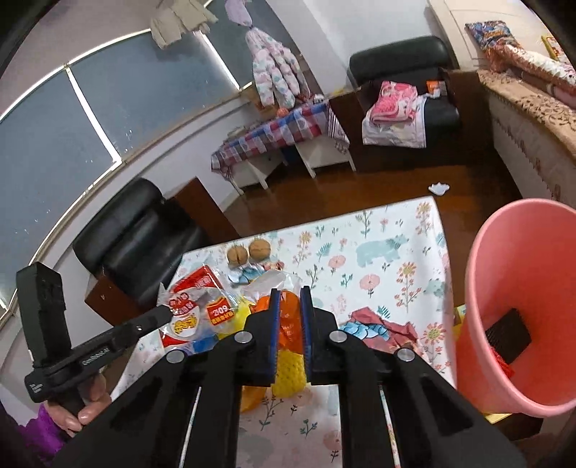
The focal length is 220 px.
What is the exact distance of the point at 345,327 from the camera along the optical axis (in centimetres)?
16.6

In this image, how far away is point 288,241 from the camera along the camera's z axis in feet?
1.160

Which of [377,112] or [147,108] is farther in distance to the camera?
[147,108]

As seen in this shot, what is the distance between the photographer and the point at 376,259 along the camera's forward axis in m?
0.250

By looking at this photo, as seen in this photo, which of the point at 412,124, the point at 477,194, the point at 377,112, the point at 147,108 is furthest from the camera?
the point at 147,108

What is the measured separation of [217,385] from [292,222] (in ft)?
4.455

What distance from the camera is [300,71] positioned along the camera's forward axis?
4.607 ft

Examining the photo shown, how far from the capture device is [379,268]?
9.41 inches

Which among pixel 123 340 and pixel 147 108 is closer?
pixel 123 340

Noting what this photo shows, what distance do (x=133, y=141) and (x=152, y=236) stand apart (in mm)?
873

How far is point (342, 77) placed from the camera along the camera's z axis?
1.454 meters

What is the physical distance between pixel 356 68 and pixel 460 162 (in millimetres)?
1047

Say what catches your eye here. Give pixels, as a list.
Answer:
- pink plastic bucket [504,288]
- orange crumpled plastic bag [288,324]
- yellow mesh foam net [288,371]

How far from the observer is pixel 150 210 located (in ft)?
4.457

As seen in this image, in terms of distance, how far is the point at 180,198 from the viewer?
1054 mm

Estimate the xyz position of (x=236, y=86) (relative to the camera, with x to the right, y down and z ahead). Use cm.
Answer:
(-61.3, -176.2, 210.7)

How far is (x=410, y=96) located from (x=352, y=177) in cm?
68.5

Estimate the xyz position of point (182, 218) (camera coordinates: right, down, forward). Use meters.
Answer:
(-0.608, -0.109, 1.159)
